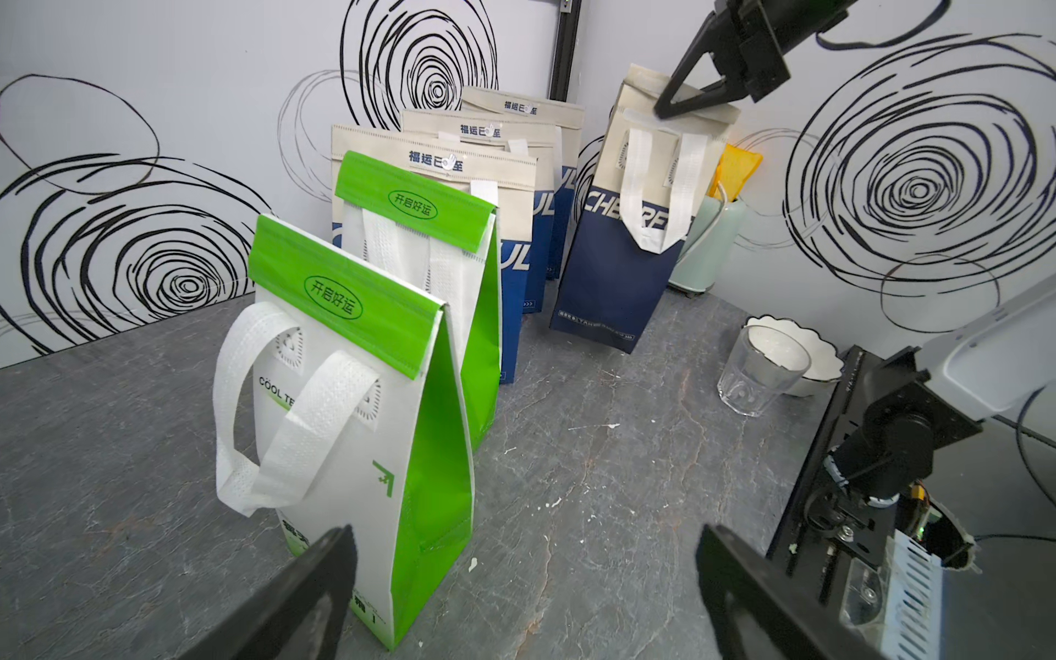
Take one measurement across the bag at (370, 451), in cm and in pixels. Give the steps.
Real span ≈ 18.8 cm
Edges: (215, 372), (472, 503)
Span in the image = √((472 - 215)² + (503 - 372)²) = 288 px
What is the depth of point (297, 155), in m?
0.57
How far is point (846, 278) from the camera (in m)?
0.62
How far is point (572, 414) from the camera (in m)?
0.46
